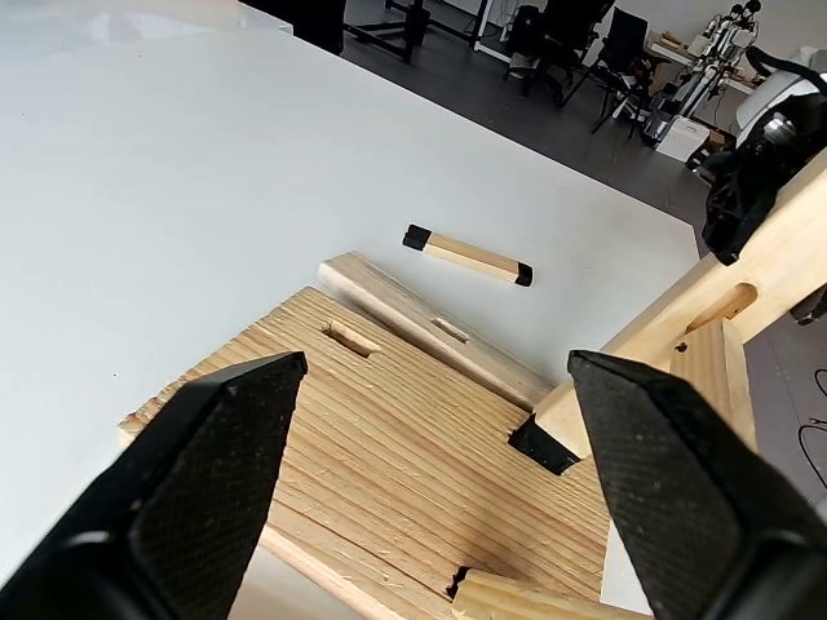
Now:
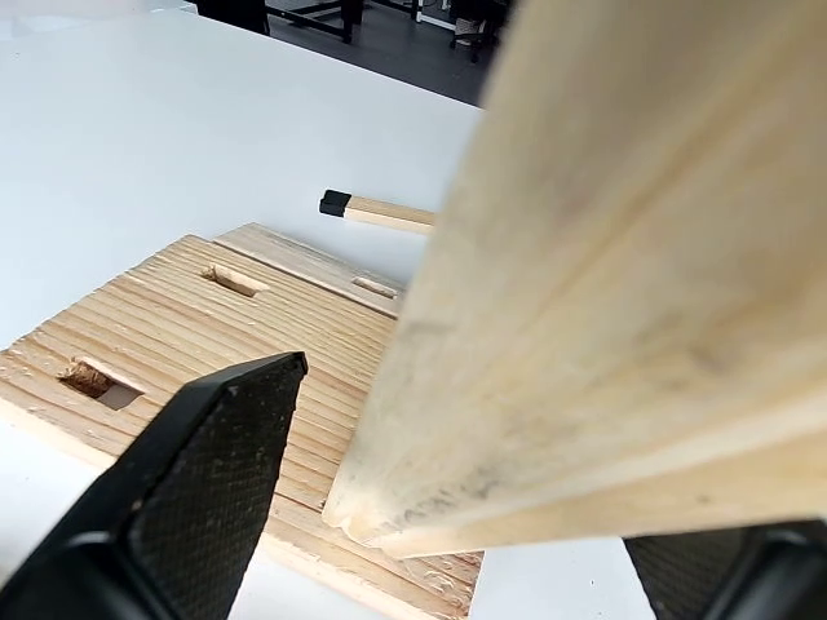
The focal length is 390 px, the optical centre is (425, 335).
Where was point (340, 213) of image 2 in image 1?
[420, 248]
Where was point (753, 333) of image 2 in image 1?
out of view
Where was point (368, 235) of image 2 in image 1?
[443, 271]
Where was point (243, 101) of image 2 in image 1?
[336, 130]
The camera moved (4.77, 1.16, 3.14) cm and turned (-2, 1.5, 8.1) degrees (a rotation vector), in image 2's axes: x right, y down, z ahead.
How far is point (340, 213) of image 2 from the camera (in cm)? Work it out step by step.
Same point in image 1: (420, 248)
Lens distortion: small
Without the rotation = (420, 248) rotated by (2, -1.5, -8.1) degrees = (396, 236)
Shift in x = 396 - 340 = 56 px
Pixels from centre = 396 - 425 = -29 px
Depth = (focal length * move right - pixels from centre * move ahead) / shift = (390 * 4.77 - (-29) * 3.14) / 56 = (1860.3 - (-91.06)) / 56 = 1951.36 / 56 = 34.8 cm
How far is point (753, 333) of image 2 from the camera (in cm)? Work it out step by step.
Same point in image 1: out of view, so can't triangulate
Estimated depth ≈ 3.5 cm
